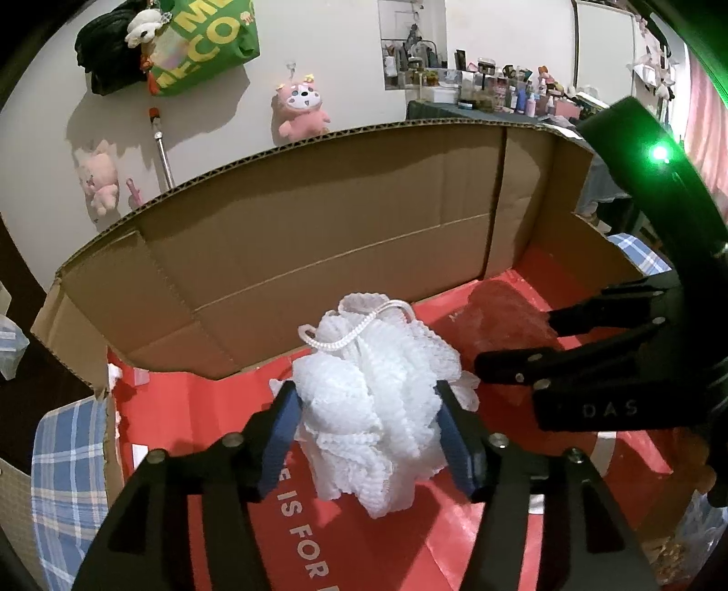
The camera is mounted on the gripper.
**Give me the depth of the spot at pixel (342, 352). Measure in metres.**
0.116 metres

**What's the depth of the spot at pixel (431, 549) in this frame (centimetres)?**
10.8 centimetres

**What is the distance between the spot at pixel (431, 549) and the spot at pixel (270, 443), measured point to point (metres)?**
0.113 metres

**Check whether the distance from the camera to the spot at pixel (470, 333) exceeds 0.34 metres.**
No

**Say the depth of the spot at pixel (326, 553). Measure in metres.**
0.111 metres

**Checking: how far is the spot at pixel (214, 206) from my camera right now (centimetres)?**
10.6 centimetres

